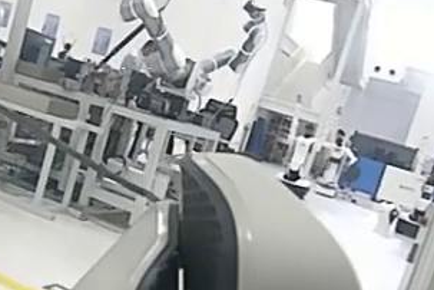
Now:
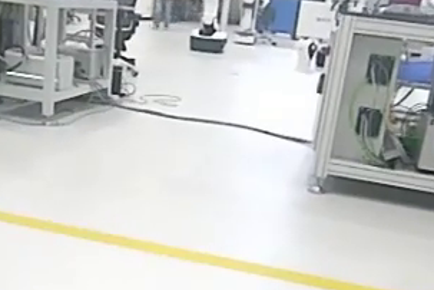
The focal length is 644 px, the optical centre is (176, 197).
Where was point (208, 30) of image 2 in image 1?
[292, 176]
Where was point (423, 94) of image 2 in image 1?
out of view
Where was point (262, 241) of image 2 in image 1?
out of view
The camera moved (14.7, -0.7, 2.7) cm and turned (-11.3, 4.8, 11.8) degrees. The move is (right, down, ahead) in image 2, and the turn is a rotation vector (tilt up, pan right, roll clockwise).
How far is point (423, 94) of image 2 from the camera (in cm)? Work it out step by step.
Match in image 1: out of view, so can't triangulate
Estimated depth ≈ 367.6 cm
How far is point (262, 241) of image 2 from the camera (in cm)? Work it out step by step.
Match in image 1: out of view, so can't triangulate
Estimated depth ≈ 267.6 cm
